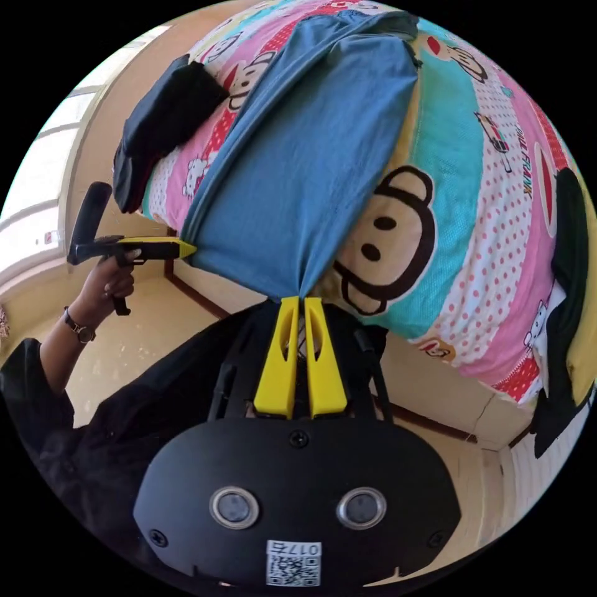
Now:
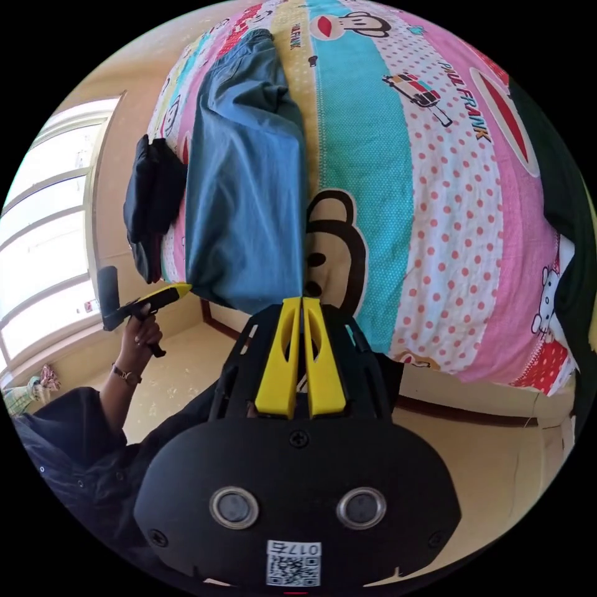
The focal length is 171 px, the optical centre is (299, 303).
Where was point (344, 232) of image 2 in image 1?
[421, 210]
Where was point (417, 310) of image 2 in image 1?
[460, 300]
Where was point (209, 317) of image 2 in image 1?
[171, 272]
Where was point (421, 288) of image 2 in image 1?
[467, 283]
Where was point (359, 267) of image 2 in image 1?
[426, 247]
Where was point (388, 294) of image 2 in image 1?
[444, 279]
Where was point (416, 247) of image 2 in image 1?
[472, 248]
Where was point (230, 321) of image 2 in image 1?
[195, 282]
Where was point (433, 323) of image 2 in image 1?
[468, 315]
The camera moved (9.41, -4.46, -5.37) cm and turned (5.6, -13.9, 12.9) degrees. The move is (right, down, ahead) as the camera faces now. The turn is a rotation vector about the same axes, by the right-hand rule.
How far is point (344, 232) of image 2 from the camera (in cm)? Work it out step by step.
In image 1: (421, 210)
Lens distortion: too large to triangulate
Depth by eye ≈ 17.9 cm
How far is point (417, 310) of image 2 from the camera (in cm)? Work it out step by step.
In image 1: (460, 300)
Lens distortion: too large to triangulate
Depth by eye ≈ 15.7 cm
